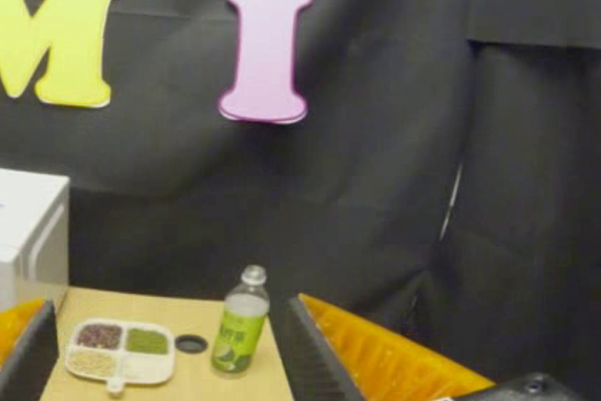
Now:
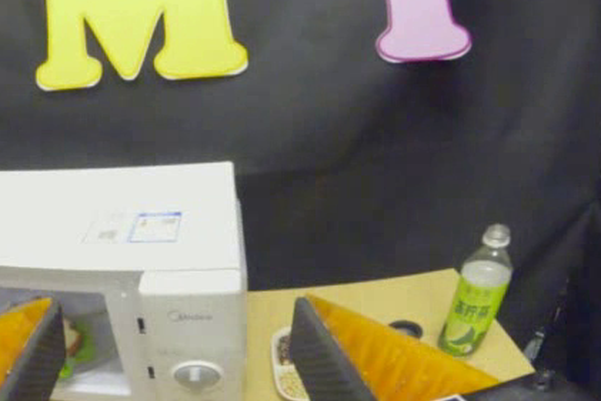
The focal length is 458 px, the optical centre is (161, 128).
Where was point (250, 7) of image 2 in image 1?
[121, 54]
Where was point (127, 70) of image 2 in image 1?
[13, 89]
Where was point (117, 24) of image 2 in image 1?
[12, 50]
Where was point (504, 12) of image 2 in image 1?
[354, 87]
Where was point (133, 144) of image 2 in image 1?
[5, 150]
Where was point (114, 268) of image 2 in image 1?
out of view
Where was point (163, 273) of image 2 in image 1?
out of view
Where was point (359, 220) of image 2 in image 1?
[183, 245]
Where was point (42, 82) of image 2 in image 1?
out of view
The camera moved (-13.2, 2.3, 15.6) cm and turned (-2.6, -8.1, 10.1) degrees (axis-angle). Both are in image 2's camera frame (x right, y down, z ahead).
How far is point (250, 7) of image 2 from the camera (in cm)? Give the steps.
In image 1: (121, 54)
Lens distortion: too large to triangulate
Estimated depth ≈ 71.3 cm
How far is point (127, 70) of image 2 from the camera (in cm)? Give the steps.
In image 1: (13, 89)
Lens distortion: too large to triangulate
Estimated depth ≈ 75.5 cm
